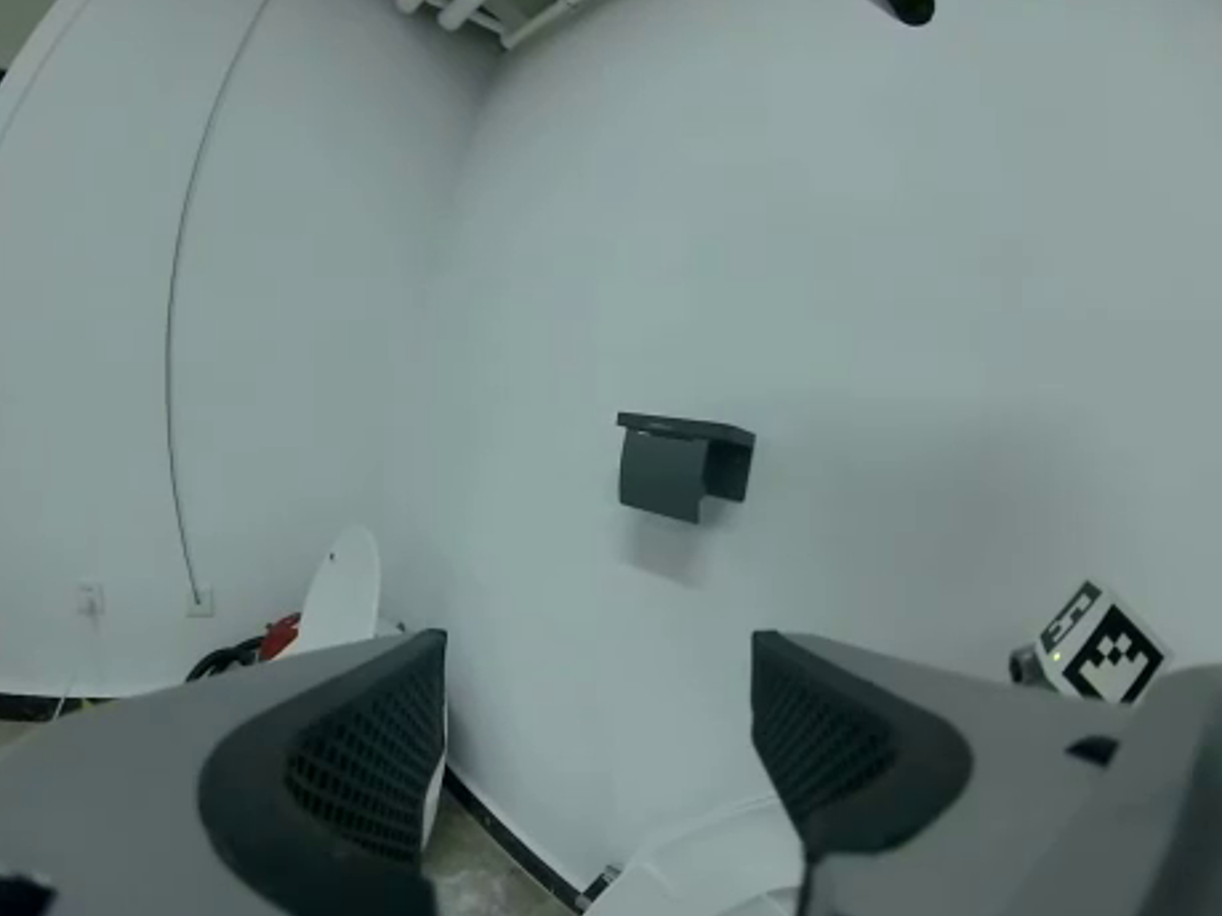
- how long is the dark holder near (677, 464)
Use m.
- approximately 0.181 m
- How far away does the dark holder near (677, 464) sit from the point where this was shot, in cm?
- approximately 51.5 cm
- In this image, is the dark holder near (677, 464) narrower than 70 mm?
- no
